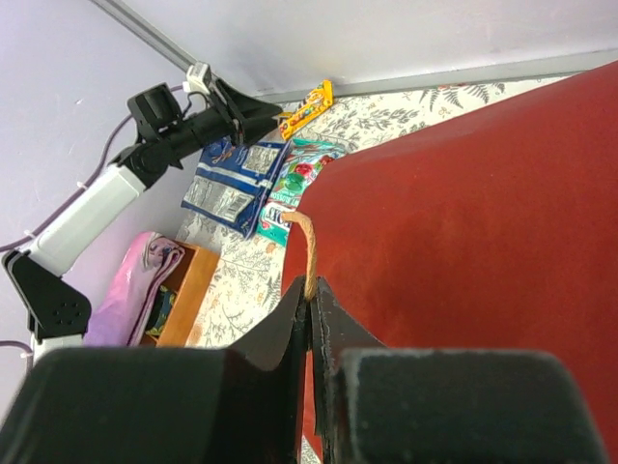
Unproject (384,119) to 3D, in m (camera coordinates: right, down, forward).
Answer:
(0.105, -0.170, 0.548)

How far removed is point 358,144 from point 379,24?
159 millimetres

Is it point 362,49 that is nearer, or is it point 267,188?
point 362,49

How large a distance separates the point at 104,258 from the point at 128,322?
0.704 ft

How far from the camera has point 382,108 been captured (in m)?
0.560

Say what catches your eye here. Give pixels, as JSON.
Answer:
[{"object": "red wall", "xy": [463, 222]}]

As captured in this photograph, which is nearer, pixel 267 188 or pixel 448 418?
pixel 448 418

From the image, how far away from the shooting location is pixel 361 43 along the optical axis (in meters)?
0.540

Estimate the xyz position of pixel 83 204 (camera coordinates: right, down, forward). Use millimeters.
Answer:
(-324, -45, 530)

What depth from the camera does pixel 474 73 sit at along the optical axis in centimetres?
48.1

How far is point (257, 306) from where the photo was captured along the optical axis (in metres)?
0.575

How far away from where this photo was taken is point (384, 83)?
0.589m

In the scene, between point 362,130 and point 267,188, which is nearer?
point 362,130

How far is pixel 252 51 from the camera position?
0.688m

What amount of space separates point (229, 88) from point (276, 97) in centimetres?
16.3

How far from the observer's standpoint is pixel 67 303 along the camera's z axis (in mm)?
518

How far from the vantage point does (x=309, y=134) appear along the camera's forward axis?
0.658 metres

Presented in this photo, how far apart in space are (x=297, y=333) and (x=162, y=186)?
0.851 meters
